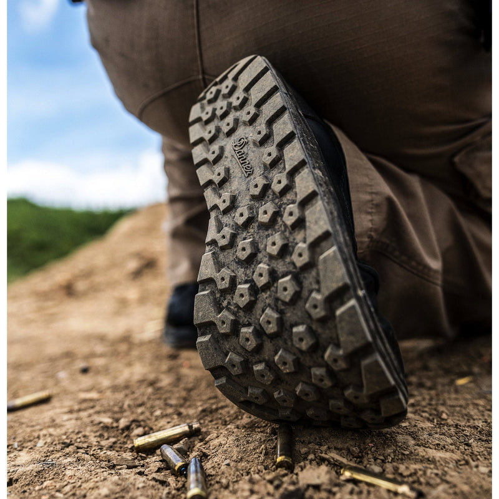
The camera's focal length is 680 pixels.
the spent shell casing at (x=165, y=436) span across - 9mm
the spent shell casing at (x=165, y=436) maximum length - 46mm
